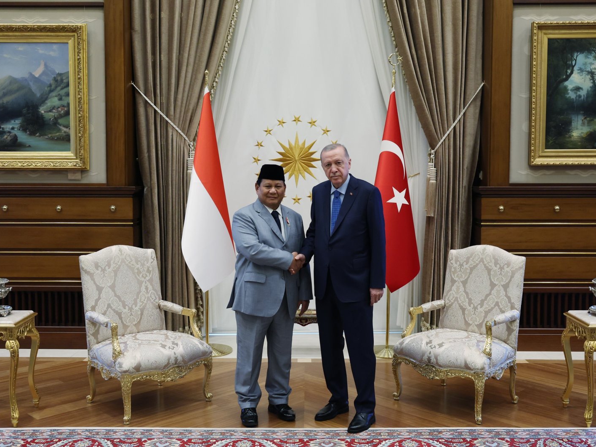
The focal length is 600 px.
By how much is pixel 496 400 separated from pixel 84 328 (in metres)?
3.45

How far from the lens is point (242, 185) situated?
222 inches

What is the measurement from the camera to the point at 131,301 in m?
4.12

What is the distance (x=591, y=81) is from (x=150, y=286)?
13.2ft

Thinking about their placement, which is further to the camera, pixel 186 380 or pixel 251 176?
pixel 251 176

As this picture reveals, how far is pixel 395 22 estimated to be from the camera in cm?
532

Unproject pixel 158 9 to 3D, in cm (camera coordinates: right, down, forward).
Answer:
(-122, -188, 528)

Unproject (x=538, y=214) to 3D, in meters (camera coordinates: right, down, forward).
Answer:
(2.07, -0.08, 5.11)

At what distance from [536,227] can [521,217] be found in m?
0.15

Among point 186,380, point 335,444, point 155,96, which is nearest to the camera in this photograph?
point 335,444

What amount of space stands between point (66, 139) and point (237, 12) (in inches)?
74.6

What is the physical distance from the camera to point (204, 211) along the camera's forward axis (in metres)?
4.83

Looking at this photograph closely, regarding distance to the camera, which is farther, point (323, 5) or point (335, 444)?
point (323, 5)

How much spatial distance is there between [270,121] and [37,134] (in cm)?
204

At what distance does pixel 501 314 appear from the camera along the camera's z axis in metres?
3.87

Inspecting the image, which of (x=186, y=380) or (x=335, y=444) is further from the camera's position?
(x=186, y=380)

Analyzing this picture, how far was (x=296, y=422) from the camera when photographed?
362 cm

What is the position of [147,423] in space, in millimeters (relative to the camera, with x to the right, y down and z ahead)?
(-917, 1214, 3657)

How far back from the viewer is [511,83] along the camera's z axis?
5.14 meters

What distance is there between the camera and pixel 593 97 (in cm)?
509

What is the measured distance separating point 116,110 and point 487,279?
11.0 feet

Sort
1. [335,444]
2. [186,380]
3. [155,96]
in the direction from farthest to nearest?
1. [155,96]
2. [186,380]
3. [335,444]

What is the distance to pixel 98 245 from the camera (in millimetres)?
5214
